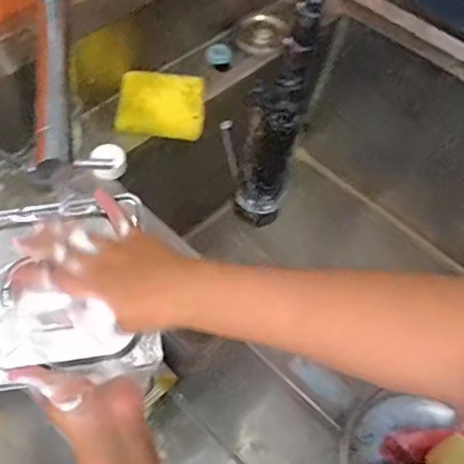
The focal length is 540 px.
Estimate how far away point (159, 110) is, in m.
0.69
